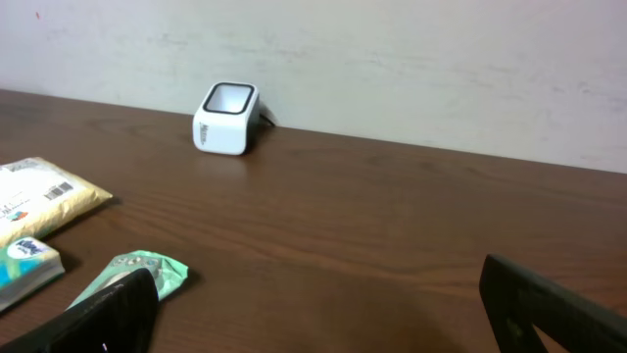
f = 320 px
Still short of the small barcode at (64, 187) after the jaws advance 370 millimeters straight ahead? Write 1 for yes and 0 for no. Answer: 0
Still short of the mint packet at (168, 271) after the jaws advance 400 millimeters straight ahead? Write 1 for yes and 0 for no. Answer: 0
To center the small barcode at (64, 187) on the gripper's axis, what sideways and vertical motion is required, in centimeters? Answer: Go 27.5 centimeters to the left and 8.6 centimeters down.
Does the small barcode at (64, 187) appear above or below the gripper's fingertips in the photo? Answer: In the photo, the small barcode at (64, 187) is above the gripper's fingertips.
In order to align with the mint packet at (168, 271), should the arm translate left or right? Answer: Left, judging by the image.
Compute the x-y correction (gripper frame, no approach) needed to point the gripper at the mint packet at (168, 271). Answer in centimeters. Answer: To line the gripper up with the mint packet at (168, 271) in its own frame, it should move 12.5 centimeters to the left and 12.0 centimeters down.
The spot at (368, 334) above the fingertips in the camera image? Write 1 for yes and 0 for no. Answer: 0.
